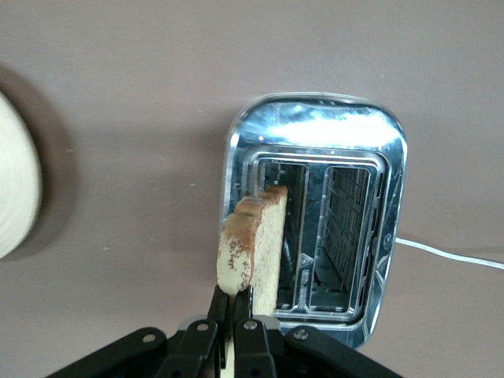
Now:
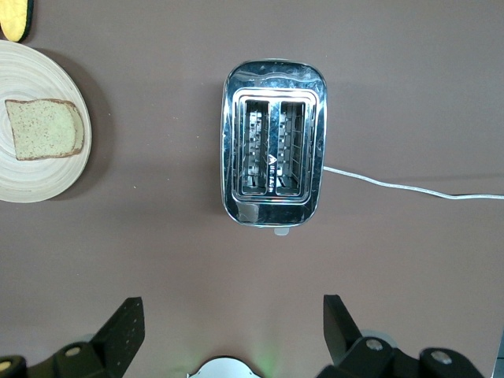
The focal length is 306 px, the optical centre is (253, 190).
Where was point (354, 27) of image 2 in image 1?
[428, 34]
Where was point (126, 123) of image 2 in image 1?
[93, 162]
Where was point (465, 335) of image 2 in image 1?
out of view
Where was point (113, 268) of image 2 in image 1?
[78, 350]
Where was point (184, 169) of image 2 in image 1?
[173, 228]
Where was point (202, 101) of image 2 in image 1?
[200, 135]
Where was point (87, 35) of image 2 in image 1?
[36, 38]
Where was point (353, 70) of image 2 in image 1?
[422, 97]
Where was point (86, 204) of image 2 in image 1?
[40, 267]
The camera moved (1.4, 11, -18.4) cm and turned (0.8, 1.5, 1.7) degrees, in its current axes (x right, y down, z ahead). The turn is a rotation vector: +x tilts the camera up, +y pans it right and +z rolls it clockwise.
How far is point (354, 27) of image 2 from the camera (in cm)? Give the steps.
Match in image 1: (428, 34)
Lens distortion: small
With the camera's turn undone = (428, 34) rotated by (-0.8, -1.5, -1.7) degrees = (412, 37)
Parallax in x = 412 - 354 = 58 px
Pixels from centre = 412 - 253 = 159 px
Depth = (focal length × move right - pixels from centre × move ahead) / parallax = (306 × 1.4 - 159 × (-18.4)) / 58 = (428.4 - (-2925.6)) / 58 = 3354 / 58 = 57.8 cm
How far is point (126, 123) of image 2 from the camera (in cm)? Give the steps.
Match in image 1: (93, 162)
Lens distortion: small
With the camera's turn undone = (93, 162) rotated by (-0.8, -1.5, -1.7) degrees = (82, 171)
Parallax in y = 171 - 123 = 48 px
Pixels from centre = 171 - 190 = -19 px
Depth = (focal length × move down - pixels from centre × move ahead) / parallax = (306 × 11 - (-19) × (-18.4)) / 48 = (3366 - 349.6) / 48 = 3016.4 / 48 = 62.8 cm
